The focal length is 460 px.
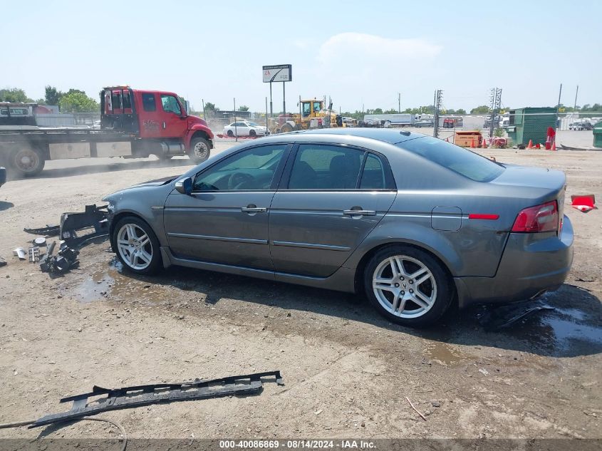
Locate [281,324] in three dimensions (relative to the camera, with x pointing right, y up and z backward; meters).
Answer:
(-0.17, -0.86, -4.04)

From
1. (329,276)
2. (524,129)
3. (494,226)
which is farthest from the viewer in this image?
(524,129)

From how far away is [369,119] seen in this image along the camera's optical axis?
175ft

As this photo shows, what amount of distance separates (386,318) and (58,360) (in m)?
2.63

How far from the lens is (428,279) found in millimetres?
3764

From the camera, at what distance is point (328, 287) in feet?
13.9

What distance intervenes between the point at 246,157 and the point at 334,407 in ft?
8.91

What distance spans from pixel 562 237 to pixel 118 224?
4.46 meters

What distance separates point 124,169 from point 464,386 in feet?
49.5

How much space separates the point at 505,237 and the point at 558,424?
1.30 meters

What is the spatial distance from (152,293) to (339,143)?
8.09 feet

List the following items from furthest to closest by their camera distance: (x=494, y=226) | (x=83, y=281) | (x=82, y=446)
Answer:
(x=83, y=281) > (x=494, y=226) > (x=82, y=446)

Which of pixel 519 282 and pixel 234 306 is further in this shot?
pixel 234 306

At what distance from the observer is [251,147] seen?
185 inches

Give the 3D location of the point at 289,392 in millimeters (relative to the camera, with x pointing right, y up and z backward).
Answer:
(-74, -1090, -3027)

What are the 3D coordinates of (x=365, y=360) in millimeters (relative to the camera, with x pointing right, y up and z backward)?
(473, -982, -3391)

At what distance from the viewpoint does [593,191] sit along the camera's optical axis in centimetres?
917

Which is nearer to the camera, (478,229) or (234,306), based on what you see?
(478,229)

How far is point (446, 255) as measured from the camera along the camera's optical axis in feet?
11.7

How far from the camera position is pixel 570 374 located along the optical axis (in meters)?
3.14

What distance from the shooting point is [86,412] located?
2846 mm

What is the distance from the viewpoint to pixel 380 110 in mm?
75188

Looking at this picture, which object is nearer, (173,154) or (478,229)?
(478,229)
